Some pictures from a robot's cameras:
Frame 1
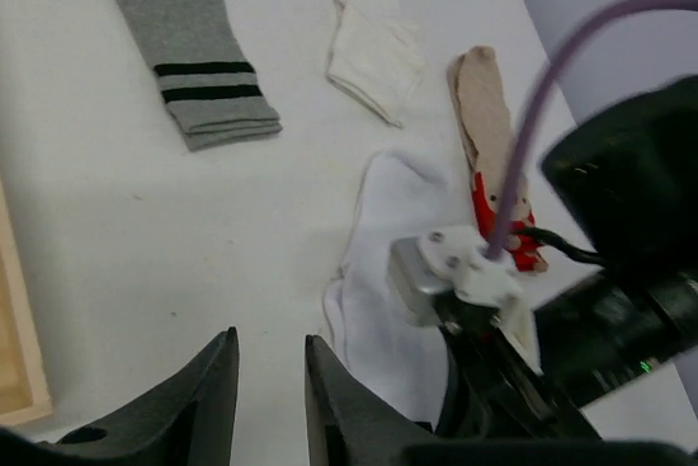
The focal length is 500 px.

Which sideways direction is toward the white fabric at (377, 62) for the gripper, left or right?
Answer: Right
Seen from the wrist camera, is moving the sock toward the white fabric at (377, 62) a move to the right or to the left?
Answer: Right
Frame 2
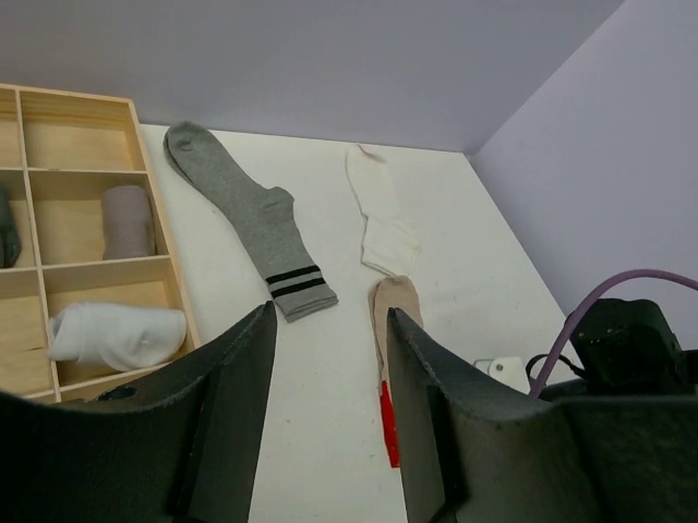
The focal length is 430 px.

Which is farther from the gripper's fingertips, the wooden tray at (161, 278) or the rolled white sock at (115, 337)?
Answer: The wooden tray
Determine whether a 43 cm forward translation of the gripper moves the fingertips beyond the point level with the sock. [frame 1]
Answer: Yep
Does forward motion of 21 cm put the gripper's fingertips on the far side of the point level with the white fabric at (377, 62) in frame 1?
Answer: Nope
